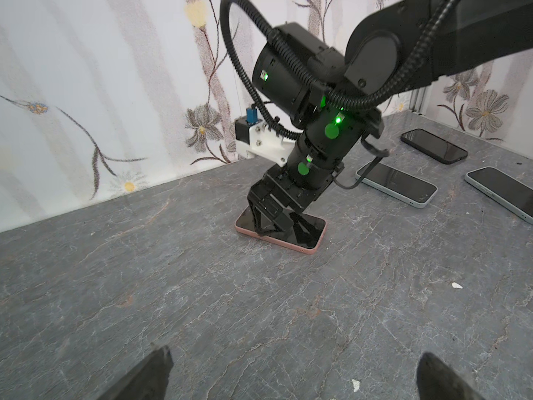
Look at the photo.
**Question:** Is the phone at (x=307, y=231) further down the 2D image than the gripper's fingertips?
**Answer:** No.

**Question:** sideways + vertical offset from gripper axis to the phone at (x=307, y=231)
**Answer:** It's 1.2 inches to the right and 4.4 inches down in the gripper's frame.

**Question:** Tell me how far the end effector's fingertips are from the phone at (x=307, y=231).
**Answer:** That's about 12.5 inches.

